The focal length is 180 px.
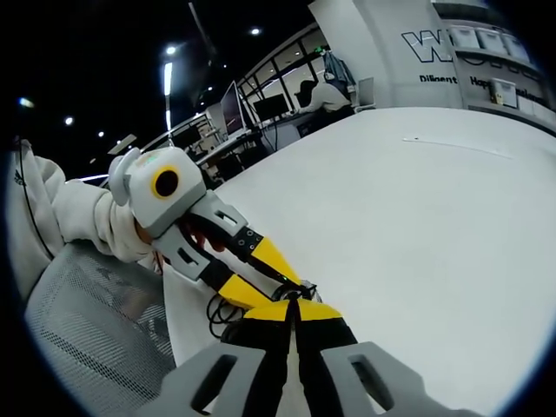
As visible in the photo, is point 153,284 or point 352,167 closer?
point 153,284

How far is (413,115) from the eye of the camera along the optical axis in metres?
0.53

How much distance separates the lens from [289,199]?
12.52 inches

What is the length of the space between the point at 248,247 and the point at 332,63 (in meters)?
2.56

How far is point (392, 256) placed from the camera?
0.15 meters

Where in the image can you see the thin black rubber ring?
[301, 294]

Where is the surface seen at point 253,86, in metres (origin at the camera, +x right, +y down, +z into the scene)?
(-0.871, -3.362, 3.971)

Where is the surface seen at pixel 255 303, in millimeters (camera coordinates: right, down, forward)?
(-22, 66, 122)

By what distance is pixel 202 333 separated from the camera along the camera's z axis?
5.89 inches

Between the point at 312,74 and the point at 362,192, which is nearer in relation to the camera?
the point at 362,192

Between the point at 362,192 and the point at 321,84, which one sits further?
the point at 321,84

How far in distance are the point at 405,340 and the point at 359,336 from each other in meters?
0.04

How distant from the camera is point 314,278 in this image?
0.17 m

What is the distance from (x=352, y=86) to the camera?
6.103ft

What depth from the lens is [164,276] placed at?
0.880 ft

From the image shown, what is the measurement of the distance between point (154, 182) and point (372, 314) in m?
0.20

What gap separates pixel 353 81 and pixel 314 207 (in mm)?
2484

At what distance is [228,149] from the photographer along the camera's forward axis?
0.72 metres
